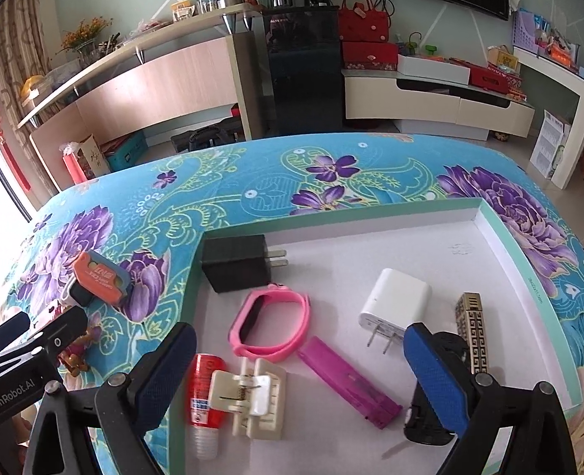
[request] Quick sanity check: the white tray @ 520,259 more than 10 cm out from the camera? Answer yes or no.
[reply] Yes.
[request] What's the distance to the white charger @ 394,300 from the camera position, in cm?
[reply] 16.2 cm.
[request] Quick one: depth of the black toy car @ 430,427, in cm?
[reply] 9.6 cm.
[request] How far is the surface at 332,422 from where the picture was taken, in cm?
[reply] 13.5 cm.
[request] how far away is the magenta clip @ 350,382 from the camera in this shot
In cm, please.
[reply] 14.4 cm.
